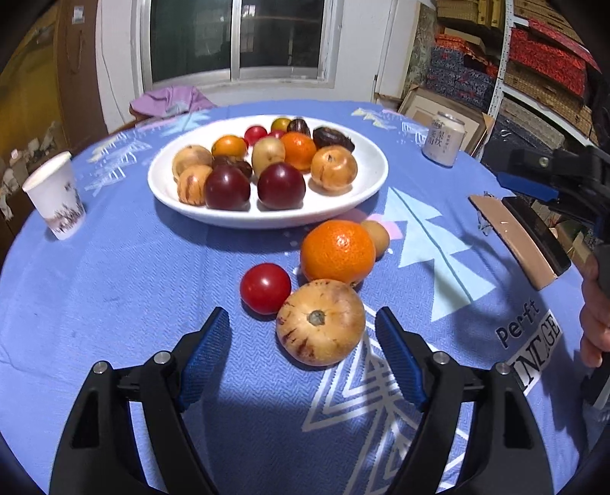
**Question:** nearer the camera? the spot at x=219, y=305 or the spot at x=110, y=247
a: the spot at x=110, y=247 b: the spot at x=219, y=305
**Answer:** b

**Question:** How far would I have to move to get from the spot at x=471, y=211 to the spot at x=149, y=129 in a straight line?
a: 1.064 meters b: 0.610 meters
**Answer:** b

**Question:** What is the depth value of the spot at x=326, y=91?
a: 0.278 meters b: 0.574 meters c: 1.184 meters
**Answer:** c

